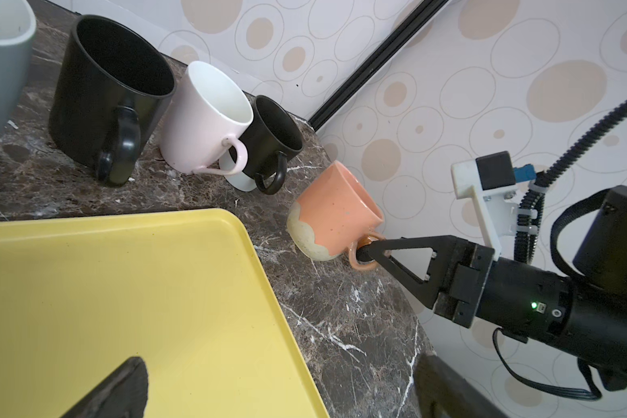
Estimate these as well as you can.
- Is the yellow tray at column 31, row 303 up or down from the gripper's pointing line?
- Down
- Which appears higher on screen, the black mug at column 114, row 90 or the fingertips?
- The black mug at column 114, row 90
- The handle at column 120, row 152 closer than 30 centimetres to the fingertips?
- Yes
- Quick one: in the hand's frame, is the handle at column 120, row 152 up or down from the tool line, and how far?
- Up by 3.8 centimetres
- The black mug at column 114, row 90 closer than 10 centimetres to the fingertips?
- No
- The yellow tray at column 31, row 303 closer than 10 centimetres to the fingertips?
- No
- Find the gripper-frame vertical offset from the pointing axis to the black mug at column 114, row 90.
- Up by 7.8 centimetres
